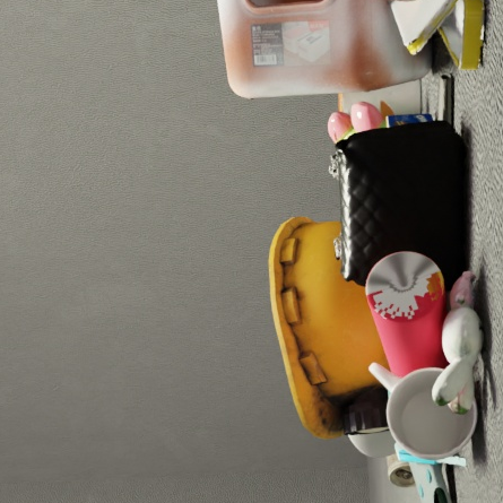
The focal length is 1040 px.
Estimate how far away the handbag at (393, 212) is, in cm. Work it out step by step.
Edge pixels: (445, 121), (446, 284)
True size parallel to the image plane ≈ 15.6 cm
Apparent size = √((446 - 445)² + (284 - 121)²) = 163 px
Depth = focal length · true size / apparent size = 1040 · 15.6 / 163 = 99.5 cm
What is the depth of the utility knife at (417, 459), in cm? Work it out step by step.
Edge pixels: (394, 451), (467, 465)
True size parallel to the image plane ≈ 8.0 cm
Apparent size = √((467 - 394)² + (465 - 451)²) = 74 px
Depth = focal length · true size / apparent size = 1040 · 8.0 / 74 = 112.4 cm
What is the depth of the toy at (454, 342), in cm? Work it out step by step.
Edge pixels: (470, 271), (451, 410)
True size parallel to the image plane ≈ 12.0 cm
Apparent size = √((470 - 451)² + (410 - 271)²) = 140 px
Depth = focal length · true size / apparent size = 1040 · 12.0 / 140 = 89.1 cm
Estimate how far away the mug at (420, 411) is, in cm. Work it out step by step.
Edge pixels: (386, 412), (477, 413)
True size parallel to the image plane ≈ 8.5 cm
Apparent size = √((477 - 386)² + (413 - 412)²) = 91 px
Depth = focal length · true size / apparent size = 1040 · 8.5 / 91 = 97.1 cm
